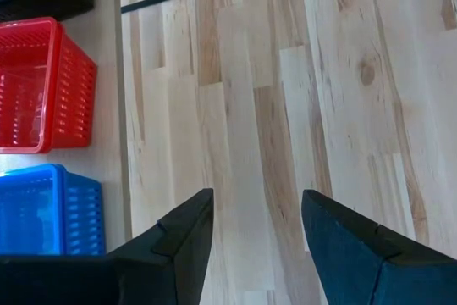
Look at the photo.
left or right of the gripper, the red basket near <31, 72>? Left.
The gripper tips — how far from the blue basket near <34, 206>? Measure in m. 0.289 meters.
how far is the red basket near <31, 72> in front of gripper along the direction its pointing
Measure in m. 0.221 meters.
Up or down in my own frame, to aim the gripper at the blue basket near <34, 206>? Down.
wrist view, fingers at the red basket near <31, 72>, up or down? Up.
